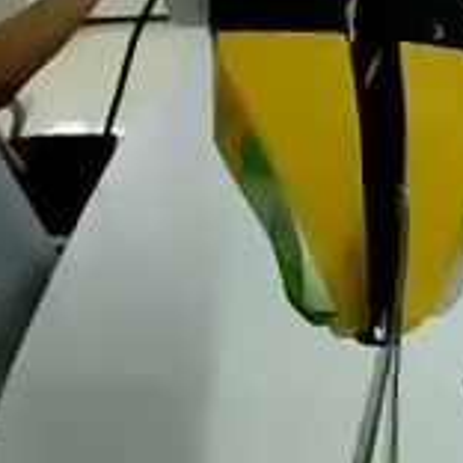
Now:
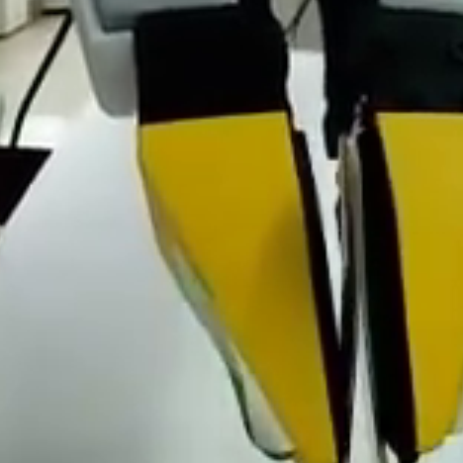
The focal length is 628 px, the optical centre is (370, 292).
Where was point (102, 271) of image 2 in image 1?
[207, 214]
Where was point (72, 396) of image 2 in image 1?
[199, 312]
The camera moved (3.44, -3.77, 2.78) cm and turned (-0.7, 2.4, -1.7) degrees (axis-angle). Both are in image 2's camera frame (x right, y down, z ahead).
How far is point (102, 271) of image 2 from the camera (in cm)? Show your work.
Match in image 1: (207, 214)
Lens distortion: too large to triangulate
Depth by eye ≈ 29.2 cm
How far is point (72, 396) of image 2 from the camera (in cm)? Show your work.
Match in image 1: (199, 312)
Lens distortion: too large to triangulate
Depth by eye ≈ 22.3 cm
